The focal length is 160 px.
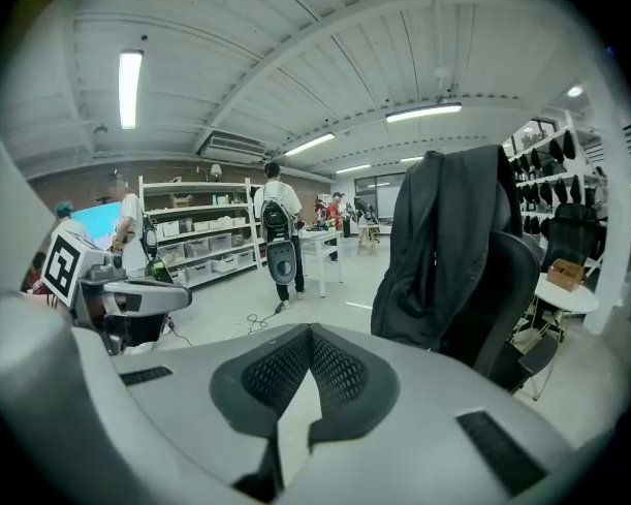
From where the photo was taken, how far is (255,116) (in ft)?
6.926

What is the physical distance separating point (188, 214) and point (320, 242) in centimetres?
268.2

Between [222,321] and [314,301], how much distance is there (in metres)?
1.155

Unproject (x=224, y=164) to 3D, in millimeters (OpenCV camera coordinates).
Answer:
(-2208, -2142, 3158)

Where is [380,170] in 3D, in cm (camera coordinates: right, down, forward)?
(247.5, -306.6, 525.6)

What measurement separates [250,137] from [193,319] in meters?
3.420

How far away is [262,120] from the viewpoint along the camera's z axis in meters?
2.286

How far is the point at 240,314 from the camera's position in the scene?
1743mm

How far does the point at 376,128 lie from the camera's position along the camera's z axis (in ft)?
9.376

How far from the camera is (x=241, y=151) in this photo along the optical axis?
2819mm

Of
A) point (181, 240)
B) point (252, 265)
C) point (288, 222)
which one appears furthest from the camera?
point (252, 265)

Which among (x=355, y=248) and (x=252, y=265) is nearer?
(x=252, y=265)

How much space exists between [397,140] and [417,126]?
2.902ft

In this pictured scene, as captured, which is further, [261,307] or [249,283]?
[249,283]

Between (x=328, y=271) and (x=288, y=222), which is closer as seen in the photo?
(x=288, y=222)

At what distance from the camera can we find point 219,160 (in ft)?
9.794

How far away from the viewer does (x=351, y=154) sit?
4481 millimetres

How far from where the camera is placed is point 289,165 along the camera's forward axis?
15.088 feet

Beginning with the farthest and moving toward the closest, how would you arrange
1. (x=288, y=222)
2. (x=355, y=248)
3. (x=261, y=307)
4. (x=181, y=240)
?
(x=355, y=248), (x=181, y=240), (x=261, y=307), (x=288, y=222)

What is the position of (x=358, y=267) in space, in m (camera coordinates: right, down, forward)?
(0.826, 0.297, 2.915)

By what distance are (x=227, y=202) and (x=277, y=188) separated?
206.1cm

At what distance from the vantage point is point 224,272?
276.9 centimetres

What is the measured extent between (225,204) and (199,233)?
801 mm
